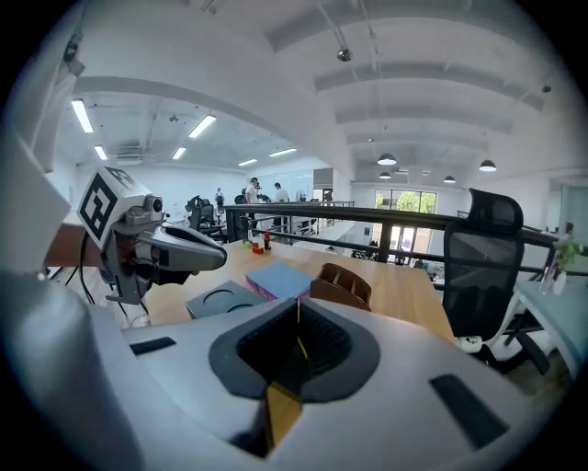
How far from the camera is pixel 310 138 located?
8.890 feet

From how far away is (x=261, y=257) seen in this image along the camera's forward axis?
29.25 inches

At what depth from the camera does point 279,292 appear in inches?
15.21

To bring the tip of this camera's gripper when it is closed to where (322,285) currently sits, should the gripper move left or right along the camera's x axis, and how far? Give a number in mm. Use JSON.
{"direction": "right", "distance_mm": 63}

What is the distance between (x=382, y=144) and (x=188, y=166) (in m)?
8.001

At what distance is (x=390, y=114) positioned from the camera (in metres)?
2.742

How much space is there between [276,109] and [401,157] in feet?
18.093

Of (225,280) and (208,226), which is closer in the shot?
(225,280)

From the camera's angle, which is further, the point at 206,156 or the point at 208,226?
the point at 206,156

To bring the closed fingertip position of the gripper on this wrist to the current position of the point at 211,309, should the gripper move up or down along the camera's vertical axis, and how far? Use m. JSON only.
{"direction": "down", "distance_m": 0.131}

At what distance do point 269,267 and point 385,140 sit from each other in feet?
19.405

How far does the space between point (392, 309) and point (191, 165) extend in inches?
288.62

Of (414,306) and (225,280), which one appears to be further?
(225,280)

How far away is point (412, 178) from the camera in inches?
185.44

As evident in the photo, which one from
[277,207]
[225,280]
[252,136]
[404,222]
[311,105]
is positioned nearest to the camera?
[225,280]

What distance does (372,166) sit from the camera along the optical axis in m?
5.695

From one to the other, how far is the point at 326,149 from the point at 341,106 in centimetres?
141.2

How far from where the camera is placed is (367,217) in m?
0.747

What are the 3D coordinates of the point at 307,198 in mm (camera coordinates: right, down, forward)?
(343, -1256, 5261)

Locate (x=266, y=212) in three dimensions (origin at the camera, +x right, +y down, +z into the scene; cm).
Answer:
(-27.3, -15.4, 117.7)

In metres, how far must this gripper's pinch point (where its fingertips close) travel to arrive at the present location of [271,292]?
0.317

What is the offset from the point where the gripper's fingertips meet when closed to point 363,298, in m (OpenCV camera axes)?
(0.188, 0.137, 0.238)

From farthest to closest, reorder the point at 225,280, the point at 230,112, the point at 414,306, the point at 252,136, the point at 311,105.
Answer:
1. the point at 252,136
2. the point at 311,105
3. the point at 230,112
4. the point at 225,280
5. the point at 414,306

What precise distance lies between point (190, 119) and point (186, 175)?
9.428 ft

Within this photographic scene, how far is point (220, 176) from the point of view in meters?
5.865

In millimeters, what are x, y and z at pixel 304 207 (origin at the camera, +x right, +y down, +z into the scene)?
(43, -163, 957)

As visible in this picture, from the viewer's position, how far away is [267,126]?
5.879 feet
